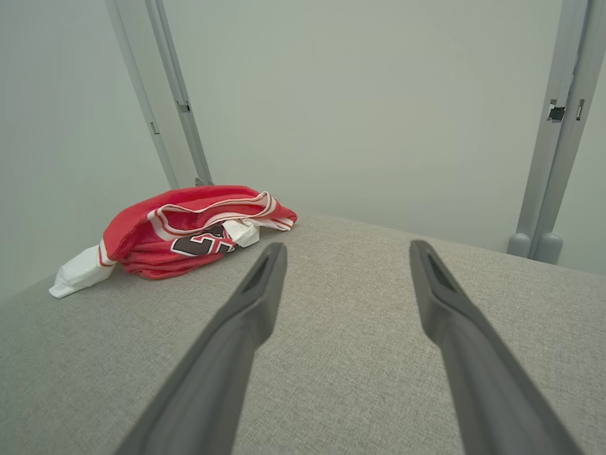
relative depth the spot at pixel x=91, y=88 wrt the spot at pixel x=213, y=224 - 15 inches
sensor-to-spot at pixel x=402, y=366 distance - 9 inches
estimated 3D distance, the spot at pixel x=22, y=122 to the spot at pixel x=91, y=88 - 7 inches
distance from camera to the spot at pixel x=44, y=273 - 32 inches
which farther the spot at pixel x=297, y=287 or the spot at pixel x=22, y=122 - the spot at pixel x=22, y=122
